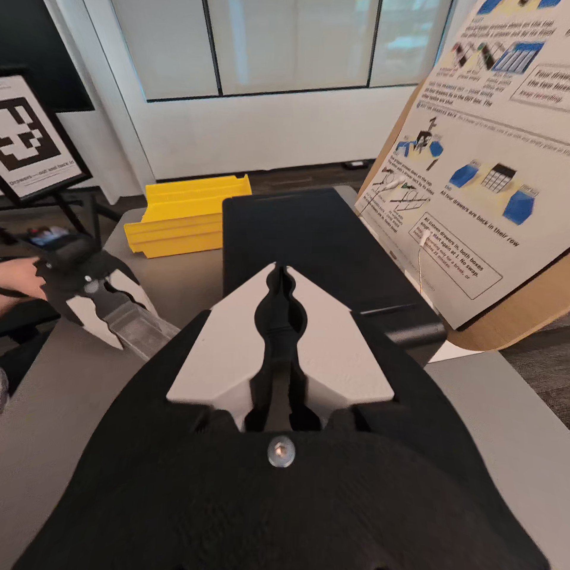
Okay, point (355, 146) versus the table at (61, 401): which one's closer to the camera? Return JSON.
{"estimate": "table at (61, 401)"}
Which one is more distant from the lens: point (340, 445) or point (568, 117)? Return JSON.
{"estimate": "point (568, 117)"}
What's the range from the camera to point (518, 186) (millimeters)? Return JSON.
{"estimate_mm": 219}
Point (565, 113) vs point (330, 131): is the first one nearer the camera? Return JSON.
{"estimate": true}
